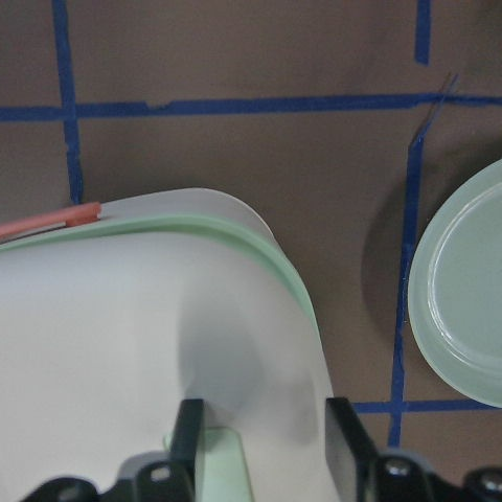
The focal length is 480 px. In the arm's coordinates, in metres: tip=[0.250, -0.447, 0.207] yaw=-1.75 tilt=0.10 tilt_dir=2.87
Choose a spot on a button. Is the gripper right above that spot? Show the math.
Button: pixel (223, 468)
Going straight down, the gripper lands at: (263, 419)
Offset right in the image ≈ -0.015 m
Offset up in the image ≈ -0.015 m
Image right, in the arm's axes = (cos(yaw), sin(yaw)) = (cos(-1.75), sin(-1.75)) = (-0.178, -0.984)
Image up, in the arm's axes = (-sin(yaw), cos(yaw)) = (0.984, -0.178)
Move = offset right × image right + offset up × image up = -0.015 × (-0.178, -0.984) + (-0.015) × (0.984, -0.178) = (-0.012, 0.017) m
Target = tip + move = (0.250, -0.447) + (-0.012, 0.017) = (0.238, -0.430) m
Length of the move = √((-0.012)² + 0.017²) = 0.021 m
Lined up (within 0.02 m)? 0.021 ≥ 0.02, so no
